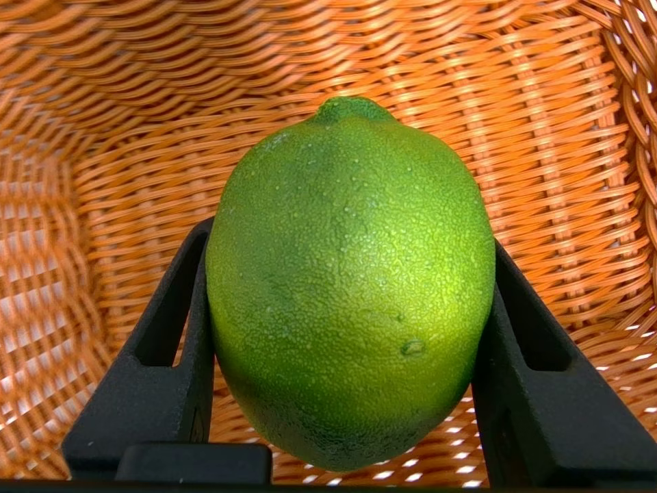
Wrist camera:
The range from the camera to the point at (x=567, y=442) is 0.071 m.
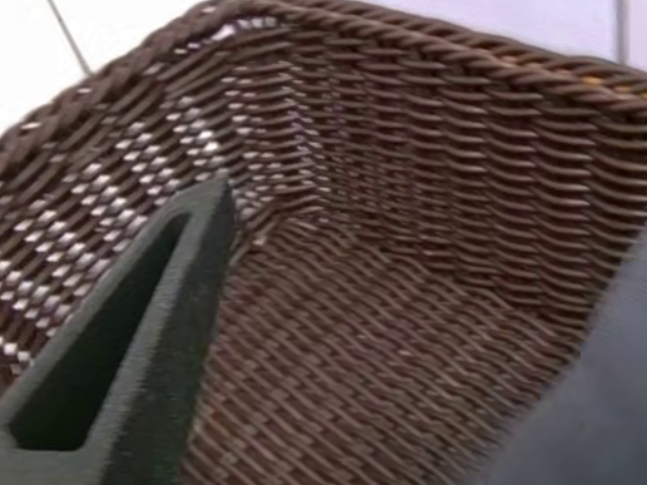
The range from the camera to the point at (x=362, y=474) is 0.271 m.
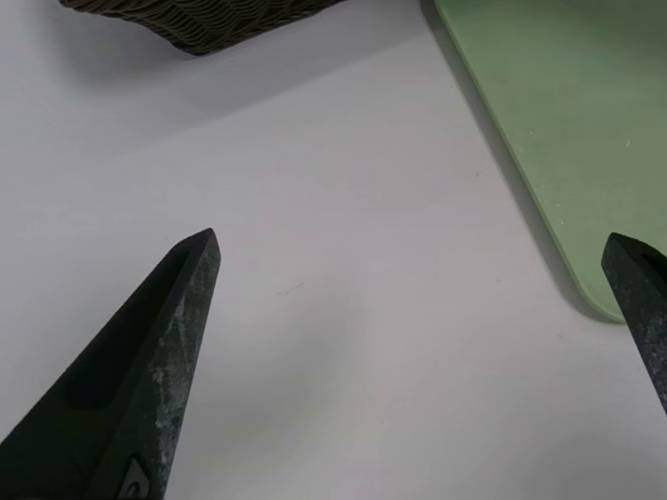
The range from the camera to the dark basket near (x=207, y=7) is 0.311 m.
